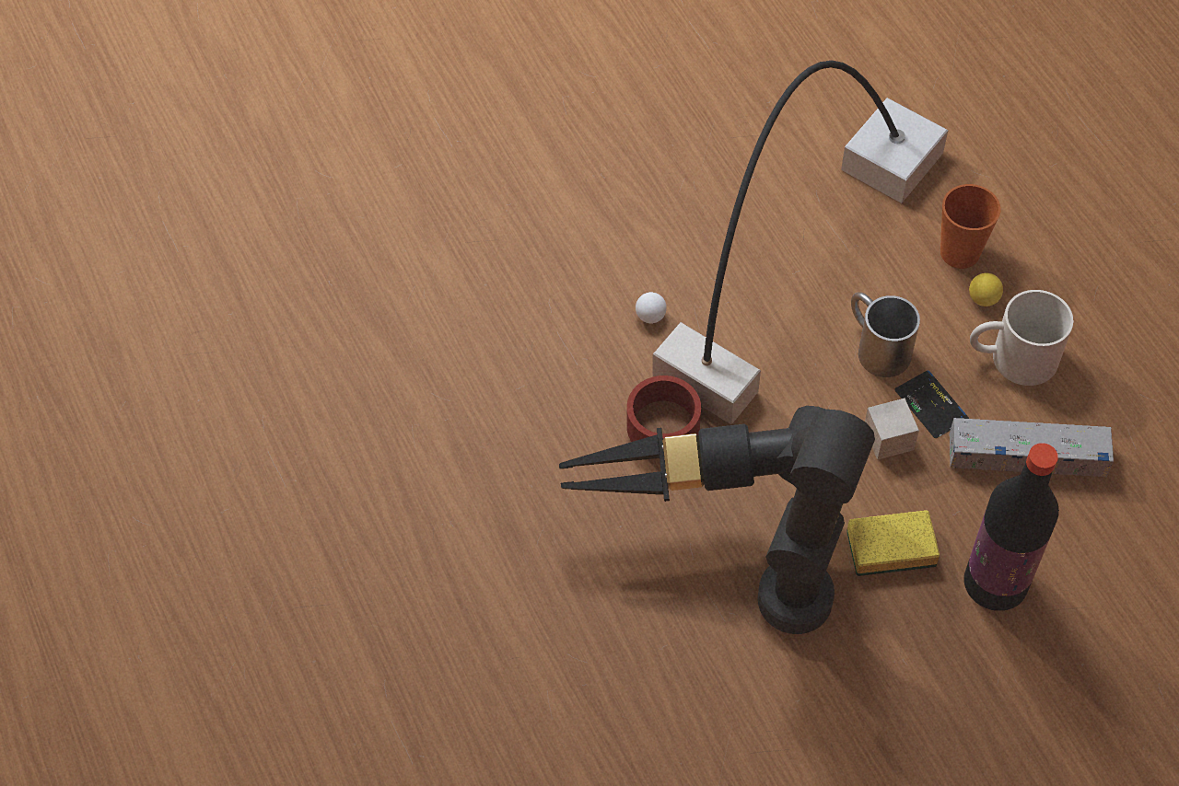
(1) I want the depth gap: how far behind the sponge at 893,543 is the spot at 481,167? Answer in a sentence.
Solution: The range offset of the spot at 481,167 beyond the sponge at 893,543 is 0.34 meters.
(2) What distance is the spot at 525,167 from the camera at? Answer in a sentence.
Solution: In camera coordinates, the spot at 525,167 has a depth of 2.59 meters.
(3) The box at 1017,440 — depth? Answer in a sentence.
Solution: The depth of the box at 1017,440 is 2.30 meters.
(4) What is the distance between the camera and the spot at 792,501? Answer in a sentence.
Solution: From the look of it, the spot at 792,501 is 2.11 meters from the camera.
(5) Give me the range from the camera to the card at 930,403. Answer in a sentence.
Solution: Seen from the camera, the card at 930,403 lies at a depth of 2.38 meters.
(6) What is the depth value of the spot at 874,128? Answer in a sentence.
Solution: The z-distance from the camera to the spot at 874,128 is 2.54 meters.
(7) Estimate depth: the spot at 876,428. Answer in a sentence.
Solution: The estimated depth of the spot at 876,428 from the camera is 2.30 meters.
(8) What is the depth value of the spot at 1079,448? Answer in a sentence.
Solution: The z-distance from the camera to the spot at 1079,448 is 2.29 meters.
